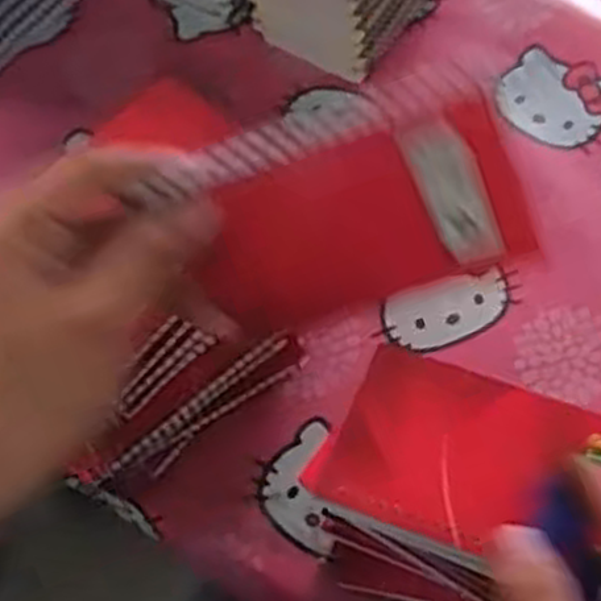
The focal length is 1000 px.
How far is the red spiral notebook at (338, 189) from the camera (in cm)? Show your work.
Opposite edges: (141, 200), (486, 91)
Actual size ≈ 13.3 cm
Apparent size = sqrt((486 - 141)^2 + (200 - 91)^2) = 362 px
Distance from the camera = focal length * actual size / apparent size = 1000 * 13.3 / 362 = 36.7 cm
